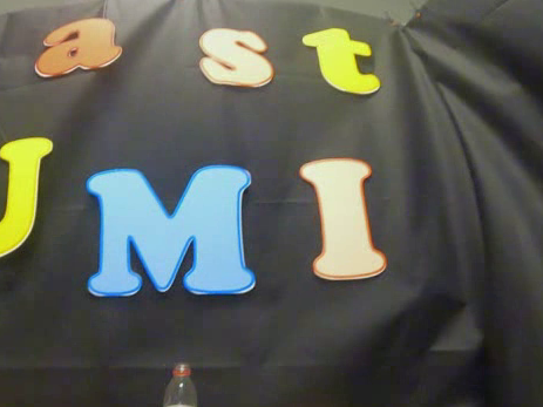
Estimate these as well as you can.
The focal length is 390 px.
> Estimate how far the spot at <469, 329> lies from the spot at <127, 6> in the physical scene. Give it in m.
~1.288 meters
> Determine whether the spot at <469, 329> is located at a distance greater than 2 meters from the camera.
no
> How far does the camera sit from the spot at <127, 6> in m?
~0.942 meters
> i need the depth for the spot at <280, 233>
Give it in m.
~0.794 meters
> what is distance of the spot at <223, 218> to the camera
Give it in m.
~0.779 meters
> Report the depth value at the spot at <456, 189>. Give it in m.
~0.836 meters
